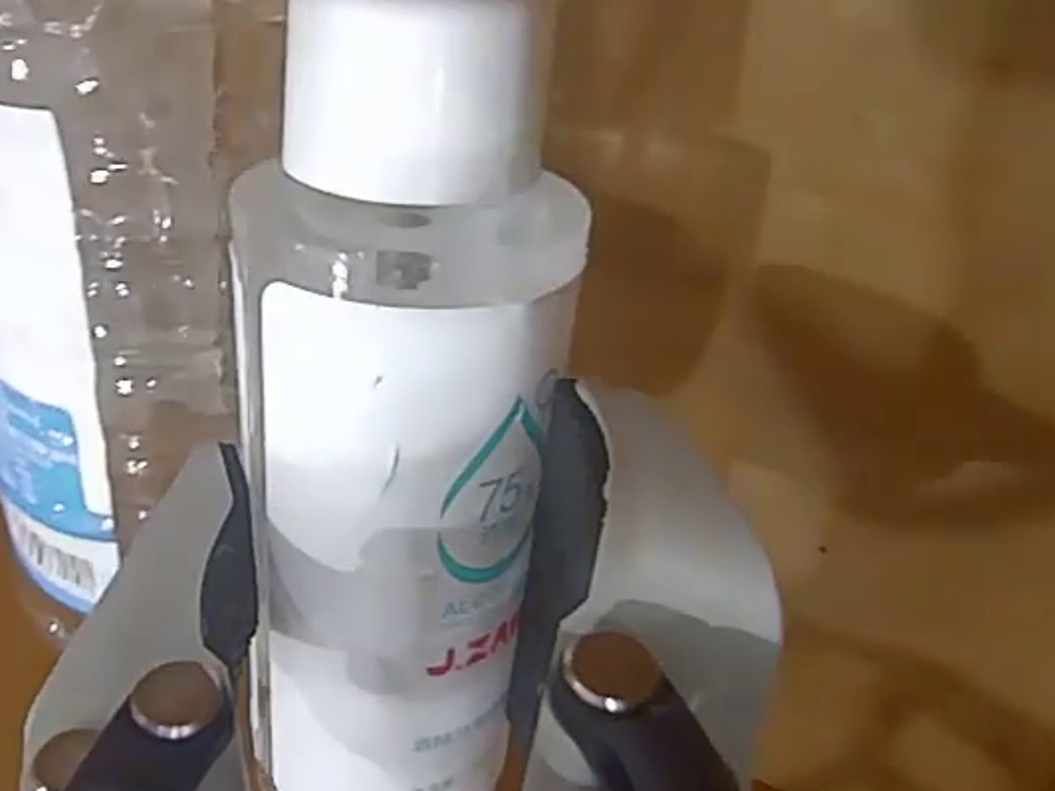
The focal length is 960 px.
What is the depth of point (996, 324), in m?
0.120
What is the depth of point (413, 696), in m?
0.124
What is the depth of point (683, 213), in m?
0.133
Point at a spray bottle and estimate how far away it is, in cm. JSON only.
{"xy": [409, 252], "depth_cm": 9.4}
